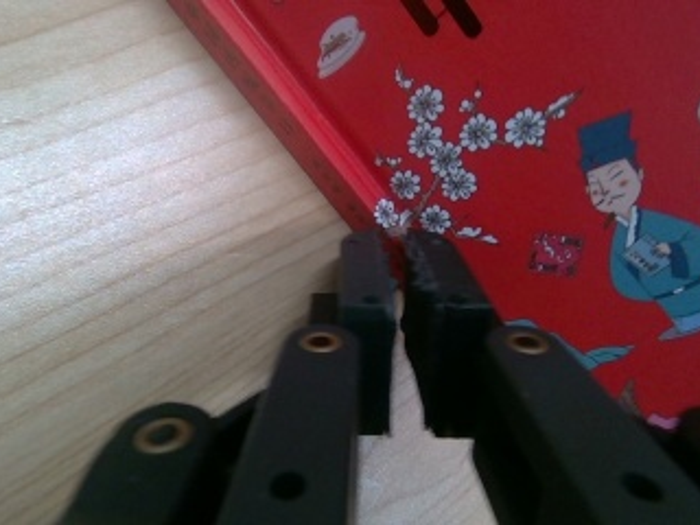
* **sensor-to-spot at pixel (156, 388) distance:** 9 cm.
* **distance the spot at pixel (397, 504) to the spot at pixel (147, 278):** 7 cm.
* **the spot at pixel (241, 263) camera distance:** 10 cm.
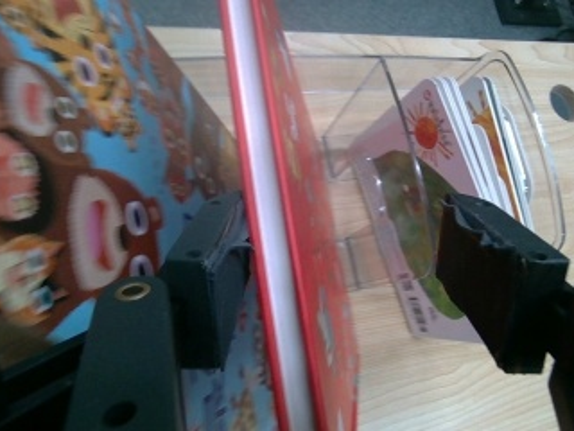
* **sensor-to-spot at pixel (452, 26) distance:** 135 cm.
* **distance the spot at pixel (447, 128) to the spot at pixel (31, 142):** 22 cm.
* **the spot at pixel (366, 232) camera distance:** 35 cm.
